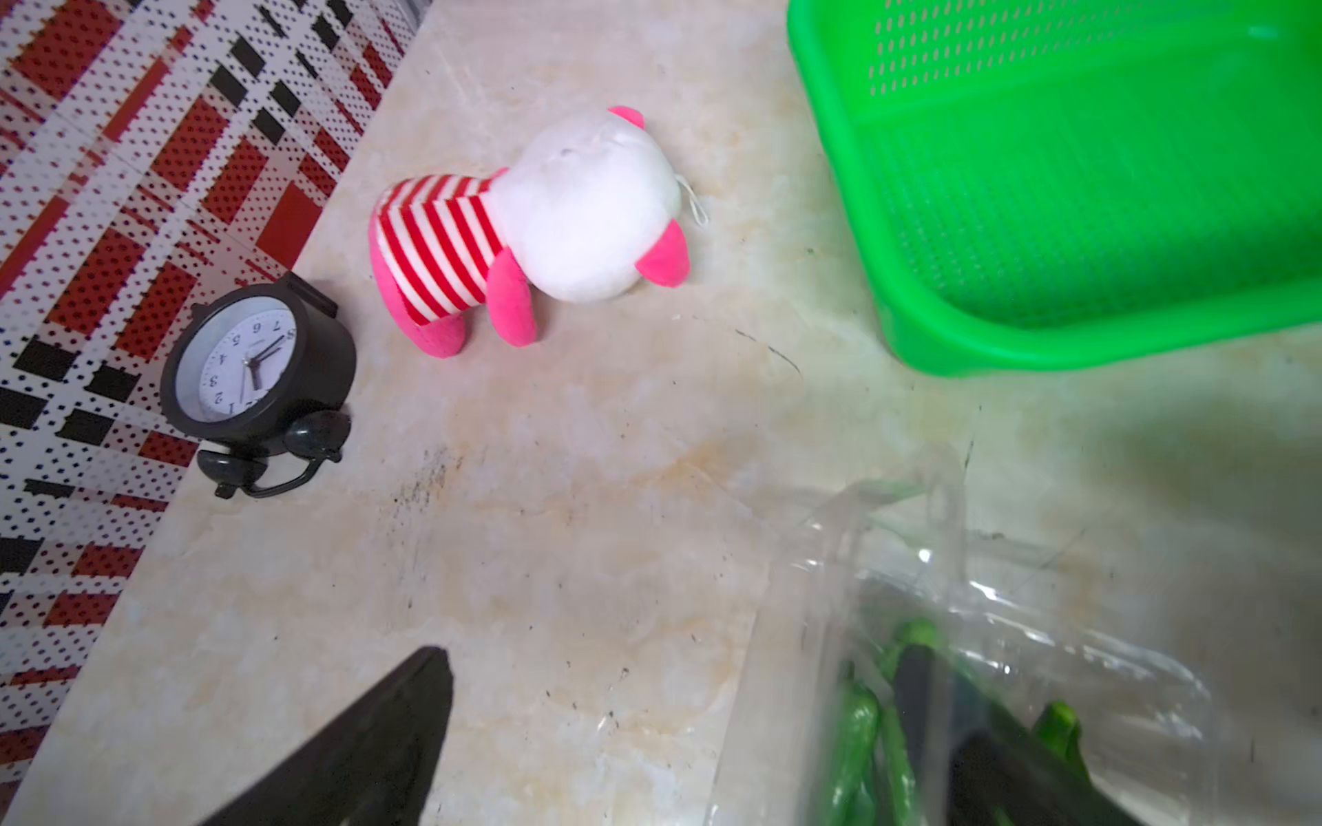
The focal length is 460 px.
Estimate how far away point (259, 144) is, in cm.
39.3
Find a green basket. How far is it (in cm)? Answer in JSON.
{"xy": [1076, 153], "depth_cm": 30.6}
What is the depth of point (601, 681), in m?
0.246
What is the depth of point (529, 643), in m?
0.258
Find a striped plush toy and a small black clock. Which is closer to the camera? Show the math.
Striped plush toy: pixel (567, 221), depth ≈ 25.9 cm
Small black clock: pixel (264, 359), depth ≈ 31.0 cm
Comparison: 25.9 < 31.0
Closer to the camera: striped plush toy
